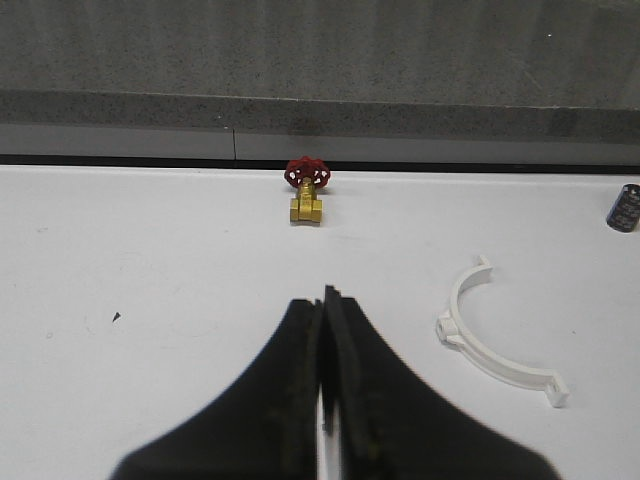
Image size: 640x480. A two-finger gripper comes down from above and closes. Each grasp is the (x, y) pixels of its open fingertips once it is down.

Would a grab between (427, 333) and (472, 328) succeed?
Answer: Yes

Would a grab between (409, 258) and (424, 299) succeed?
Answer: No

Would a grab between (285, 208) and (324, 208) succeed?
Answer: Yes

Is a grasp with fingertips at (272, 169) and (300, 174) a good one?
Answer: No

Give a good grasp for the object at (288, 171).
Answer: [[287, 193], [324, 195]]

